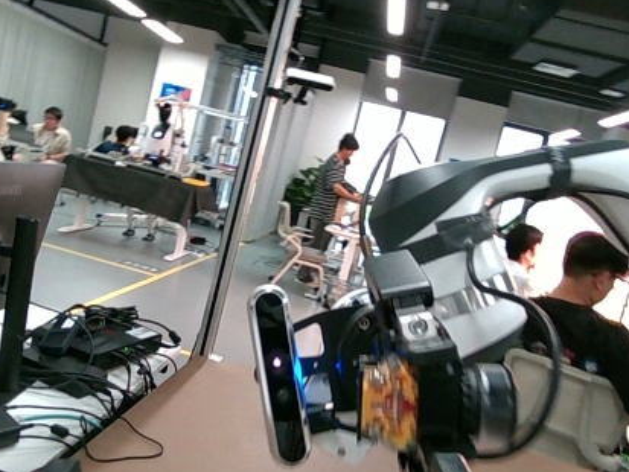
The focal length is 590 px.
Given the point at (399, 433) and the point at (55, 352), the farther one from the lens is the point at (55, 352).
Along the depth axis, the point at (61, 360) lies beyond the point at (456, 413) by 33.8 inches.
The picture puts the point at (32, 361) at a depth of 46.0 inches.
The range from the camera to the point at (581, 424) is 84.8 inches.
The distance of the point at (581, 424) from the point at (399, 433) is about 82.3 inches.
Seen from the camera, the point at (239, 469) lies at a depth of 40.7 inches.
